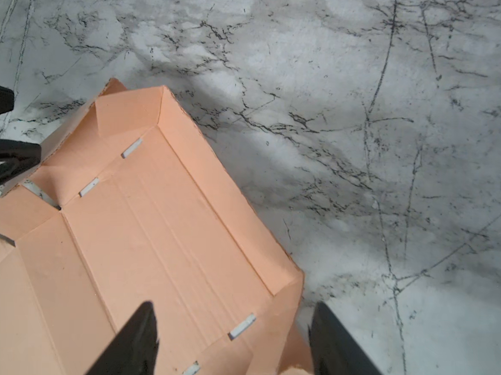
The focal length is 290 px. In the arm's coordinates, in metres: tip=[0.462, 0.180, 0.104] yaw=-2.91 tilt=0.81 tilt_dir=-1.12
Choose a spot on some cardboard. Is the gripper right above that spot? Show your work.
Cardboard: pixel (154, 229)
Going straight down, the gripper lands at: (269, 294)
Offset right in the image: about -0.082 m
Offset up in the image: about 0.038 m
Image right, in the arm's axes = (cos(yaw), sin(yaw)) = (cos(-2.91), sin(-2.91)) = (-0.973, -0.230)
Image up, in the arm's axes = (-sin(yaw), cos(yaw)) = (0.230, -0.973)
Move = offset right * image right + offset up * image up = -0.082 * (-0.973, -0.230) + 0.038 * (0.230, -0.973) = (0.089, -0.018) m
Goal = tip + move = (0.462, 0.180) + (0.089, -0.018) = (0.551, 0.162) m
Length of the move = sqrt(0.089^2 + (-0.018)^2) = 0.091 m
Lined up (within 0.02 m)? 0.091 >= 0.02, so no
